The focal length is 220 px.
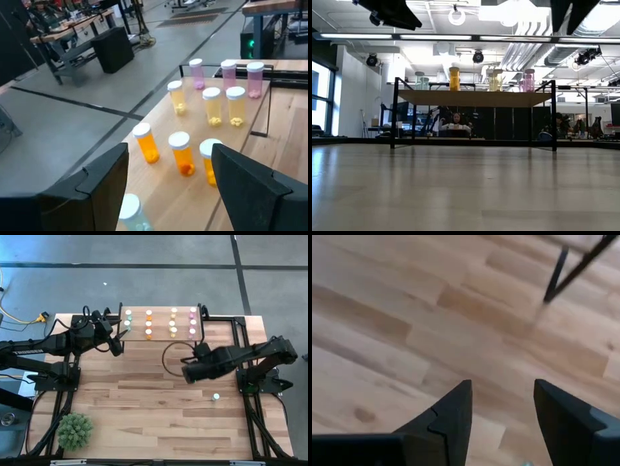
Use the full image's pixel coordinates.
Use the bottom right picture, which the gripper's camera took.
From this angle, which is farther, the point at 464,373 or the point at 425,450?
the point at 464,373

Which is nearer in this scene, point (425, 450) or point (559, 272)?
point (425, 450)

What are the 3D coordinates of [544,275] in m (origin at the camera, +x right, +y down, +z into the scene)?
(0.133, -0.125, 0.352)

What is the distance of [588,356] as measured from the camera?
335 mm

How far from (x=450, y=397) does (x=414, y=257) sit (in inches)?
13.14

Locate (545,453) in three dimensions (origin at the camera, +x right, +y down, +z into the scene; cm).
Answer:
(12.2, 15.7, 32.0)

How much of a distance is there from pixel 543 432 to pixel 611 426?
0.120ft

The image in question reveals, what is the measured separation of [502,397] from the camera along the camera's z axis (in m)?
0.331

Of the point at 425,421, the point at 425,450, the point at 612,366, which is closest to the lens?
the point at 425,450

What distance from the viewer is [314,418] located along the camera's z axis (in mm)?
339

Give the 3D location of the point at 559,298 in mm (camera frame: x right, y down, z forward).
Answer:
(155, -86, 347)

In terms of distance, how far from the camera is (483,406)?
33.1 centimetres

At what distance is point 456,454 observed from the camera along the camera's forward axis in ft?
0.235

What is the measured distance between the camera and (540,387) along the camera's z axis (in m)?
0.094

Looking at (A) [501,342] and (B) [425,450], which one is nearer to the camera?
(B) [425,450]

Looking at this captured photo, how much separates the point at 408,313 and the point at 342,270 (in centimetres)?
12.8

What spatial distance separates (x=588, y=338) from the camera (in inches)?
13.31

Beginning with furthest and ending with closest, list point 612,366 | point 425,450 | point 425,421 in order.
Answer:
point 612,366 → point 425,421 → point 425,450

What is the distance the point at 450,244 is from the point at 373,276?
5.28 inches

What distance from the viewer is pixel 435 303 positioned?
1.153 ft

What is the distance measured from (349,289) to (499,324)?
243mm

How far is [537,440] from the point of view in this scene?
0.322 m
